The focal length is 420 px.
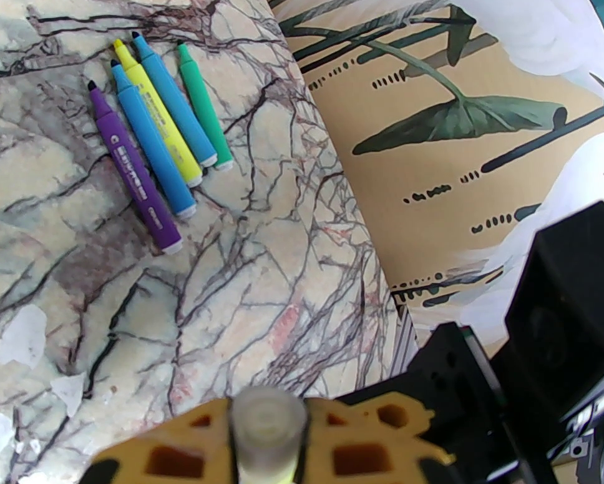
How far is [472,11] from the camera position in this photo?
510mm

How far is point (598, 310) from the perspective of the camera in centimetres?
7.3

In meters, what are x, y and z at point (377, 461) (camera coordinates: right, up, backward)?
(0.015, -0.043, -0.072)

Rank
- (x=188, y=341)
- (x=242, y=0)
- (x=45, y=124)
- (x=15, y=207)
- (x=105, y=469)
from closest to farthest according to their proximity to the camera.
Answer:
(x=105, y=469), (x=15, y=207), (x=45, y=124), (x=188, y=341), (x=242, y=0)

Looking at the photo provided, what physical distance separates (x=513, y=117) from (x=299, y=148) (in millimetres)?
347

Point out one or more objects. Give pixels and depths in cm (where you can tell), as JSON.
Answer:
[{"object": "clear plastic pen cap", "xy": [268, 421]}, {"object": "purple pen", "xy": [133, 159], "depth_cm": 23.9}]

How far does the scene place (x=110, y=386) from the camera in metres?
0.200

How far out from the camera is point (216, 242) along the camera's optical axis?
0.314m

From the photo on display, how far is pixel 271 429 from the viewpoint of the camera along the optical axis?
0.075 metres

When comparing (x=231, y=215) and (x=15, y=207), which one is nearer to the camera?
(x=15, y=207)

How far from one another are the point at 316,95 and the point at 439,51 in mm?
213

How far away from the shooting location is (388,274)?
72.5cm

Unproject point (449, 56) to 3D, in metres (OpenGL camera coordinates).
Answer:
(0.228, 0.272, -0.551)

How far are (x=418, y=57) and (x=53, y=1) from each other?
51.3 cm

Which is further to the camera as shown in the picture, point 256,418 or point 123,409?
point 123,409

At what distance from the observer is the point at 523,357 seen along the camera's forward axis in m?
0.108

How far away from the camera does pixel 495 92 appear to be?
550 millimetres

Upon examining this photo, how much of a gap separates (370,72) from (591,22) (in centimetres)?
39.2
